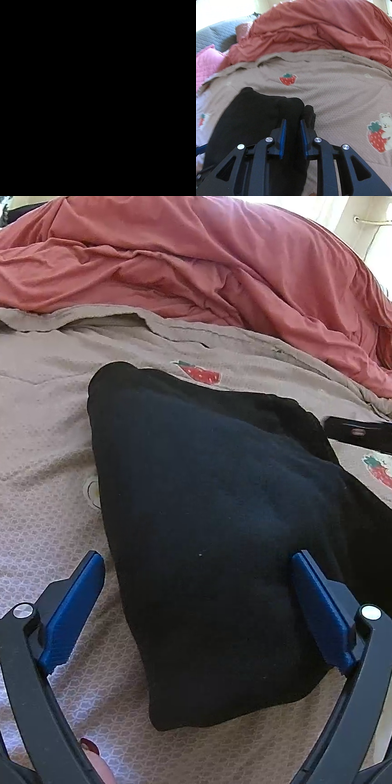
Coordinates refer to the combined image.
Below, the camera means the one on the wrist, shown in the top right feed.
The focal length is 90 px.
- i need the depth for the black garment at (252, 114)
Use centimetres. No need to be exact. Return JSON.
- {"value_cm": 16}
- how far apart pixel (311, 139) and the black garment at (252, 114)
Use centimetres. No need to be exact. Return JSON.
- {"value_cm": 13}
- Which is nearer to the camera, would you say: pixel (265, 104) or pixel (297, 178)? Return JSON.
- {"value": "pixel (297, 178)"}
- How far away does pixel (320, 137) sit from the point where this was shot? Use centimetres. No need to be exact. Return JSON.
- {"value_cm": 16}
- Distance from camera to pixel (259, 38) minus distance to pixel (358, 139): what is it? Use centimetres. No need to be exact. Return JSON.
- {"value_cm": 28}
